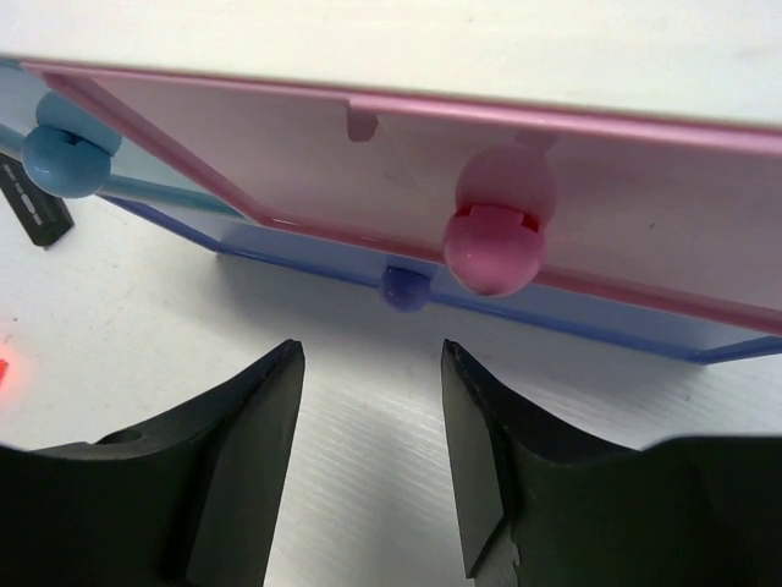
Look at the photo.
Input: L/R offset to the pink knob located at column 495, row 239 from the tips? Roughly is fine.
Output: 1 inch right
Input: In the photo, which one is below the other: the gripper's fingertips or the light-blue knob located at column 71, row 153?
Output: the gripper's fingertips
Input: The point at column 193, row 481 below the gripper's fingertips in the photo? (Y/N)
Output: Y
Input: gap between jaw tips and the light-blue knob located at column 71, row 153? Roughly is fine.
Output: about 4 inches
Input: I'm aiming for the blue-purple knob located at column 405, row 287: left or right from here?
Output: right
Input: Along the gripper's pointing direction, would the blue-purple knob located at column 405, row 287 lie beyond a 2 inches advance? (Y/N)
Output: N
